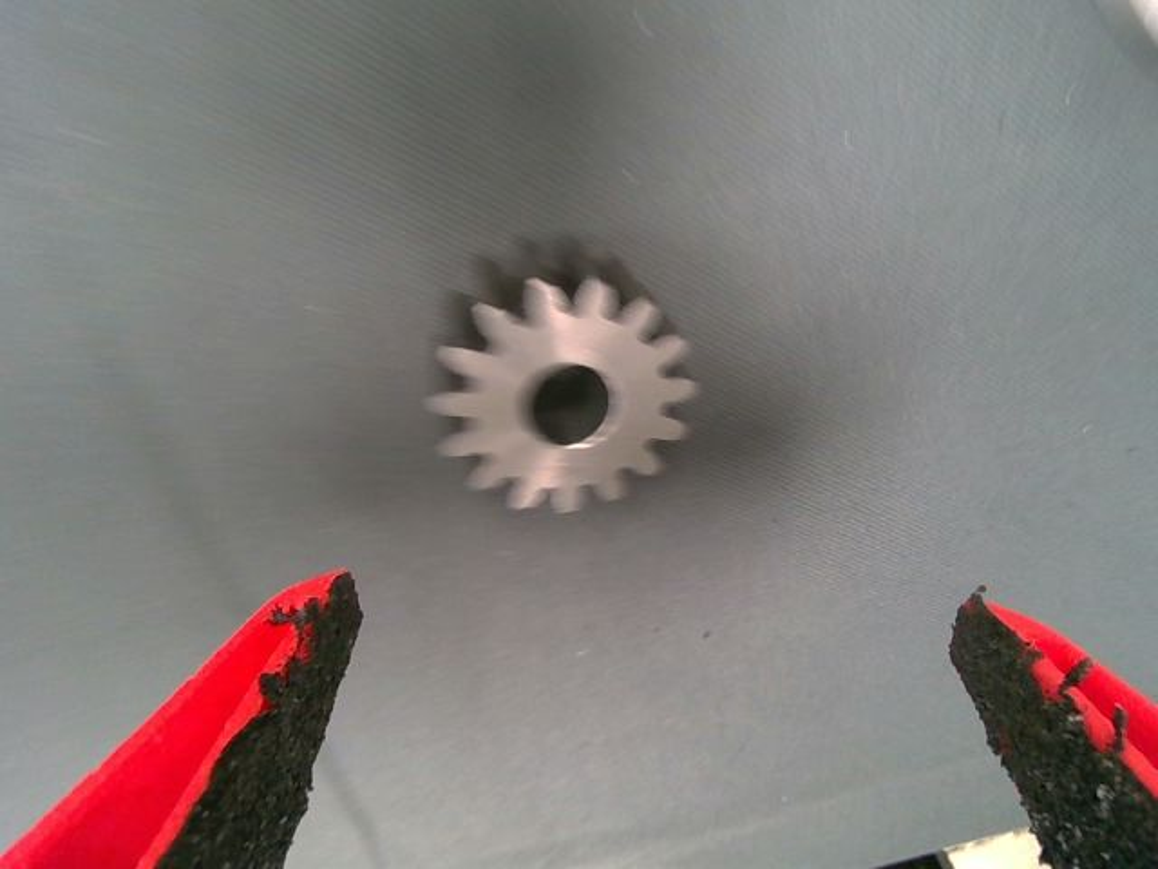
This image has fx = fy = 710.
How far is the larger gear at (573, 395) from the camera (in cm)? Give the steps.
Actual span ≈ 3.9 cm
Opposite edges: (436, 395), (692, 395)
Span in the image = 692 − 436 = 256 px
Depth = focal length × actual span ÷ span in the image = 710 × 3.9 ÷ 256 = 10.8 cm
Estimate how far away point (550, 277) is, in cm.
12.4
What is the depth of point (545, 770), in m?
0.197
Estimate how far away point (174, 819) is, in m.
0.059
